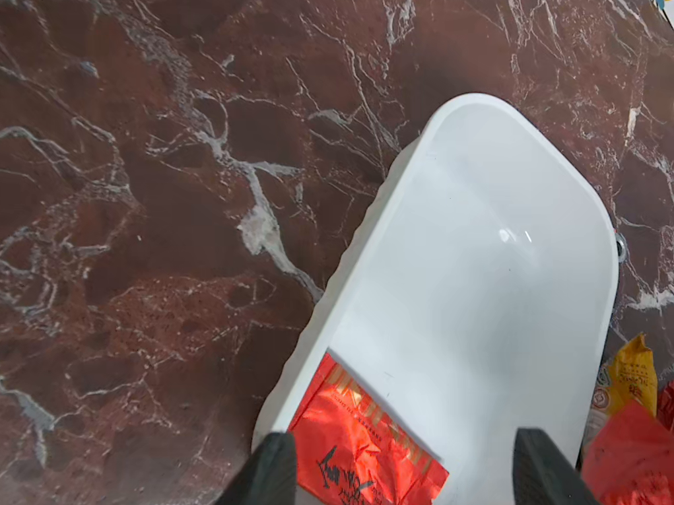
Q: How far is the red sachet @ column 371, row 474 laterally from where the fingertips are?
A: 17 millimetres to the left
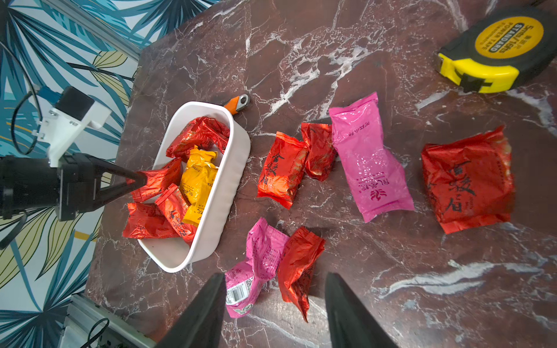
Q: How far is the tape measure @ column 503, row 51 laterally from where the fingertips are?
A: 206 millimetres to the right
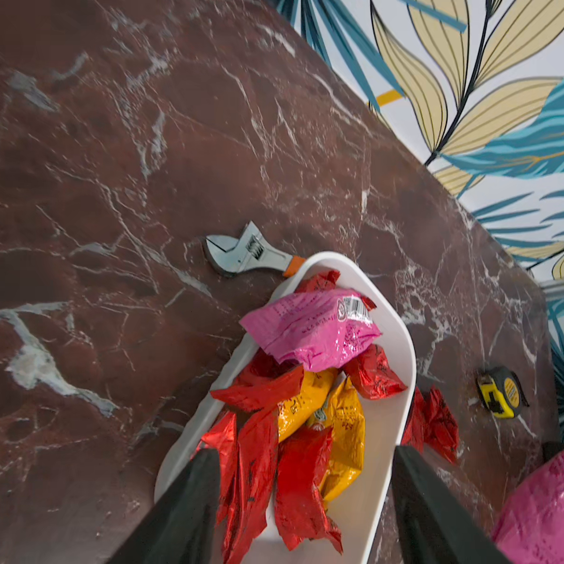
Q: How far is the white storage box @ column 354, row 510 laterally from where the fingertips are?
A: 41 millimetres to the right
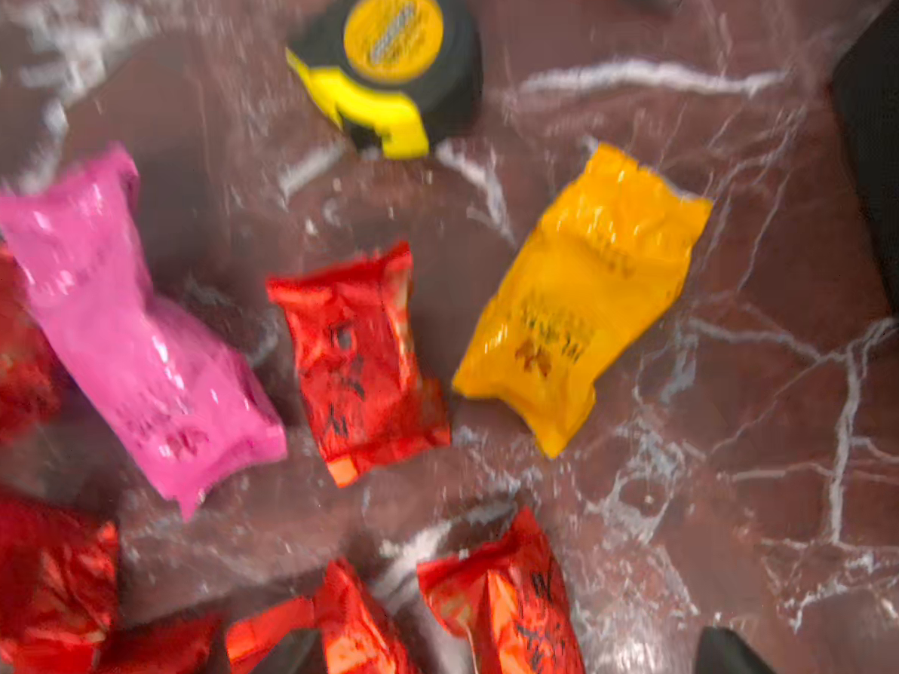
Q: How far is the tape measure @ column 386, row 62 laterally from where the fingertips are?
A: 51 millimetres to the left
